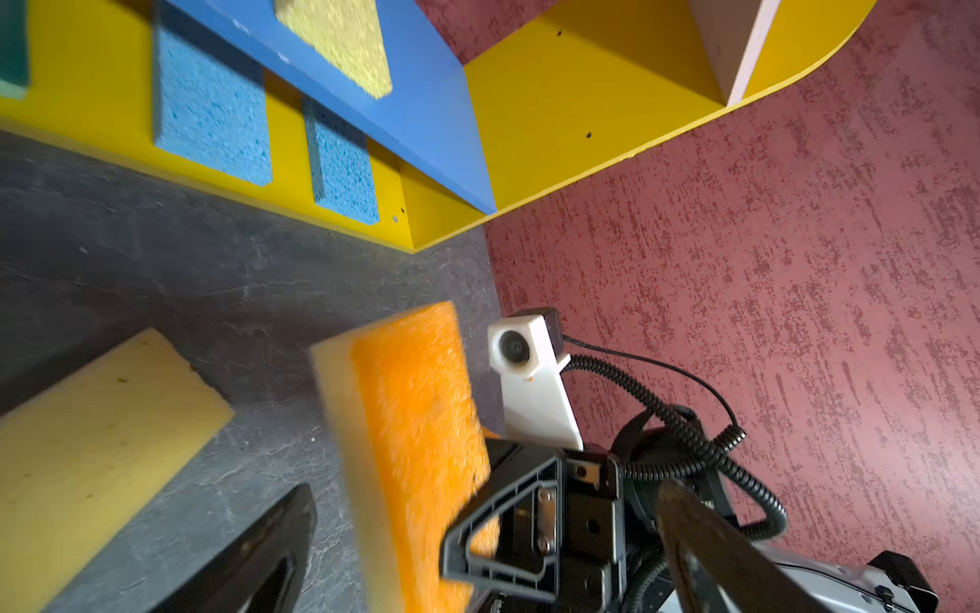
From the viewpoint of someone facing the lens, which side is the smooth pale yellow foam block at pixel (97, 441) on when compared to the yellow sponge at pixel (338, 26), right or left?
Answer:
Right
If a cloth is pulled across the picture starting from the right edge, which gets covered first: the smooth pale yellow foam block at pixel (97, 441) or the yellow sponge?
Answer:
The yellow sponge
